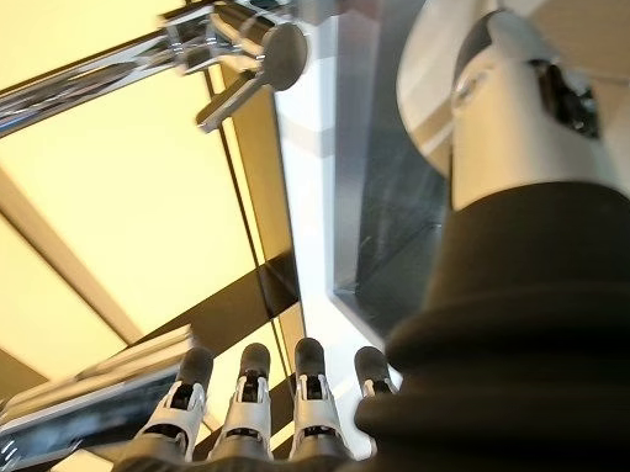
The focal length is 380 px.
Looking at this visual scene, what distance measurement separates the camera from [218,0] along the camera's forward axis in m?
0.277

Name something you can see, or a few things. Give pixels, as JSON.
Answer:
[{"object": "chrome faucet", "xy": [137, 63]}, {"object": "plate", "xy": [438, 70]}]

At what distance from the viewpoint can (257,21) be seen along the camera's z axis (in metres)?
0.269

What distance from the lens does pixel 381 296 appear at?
25.81 inches

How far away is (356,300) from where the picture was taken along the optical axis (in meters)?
0.664
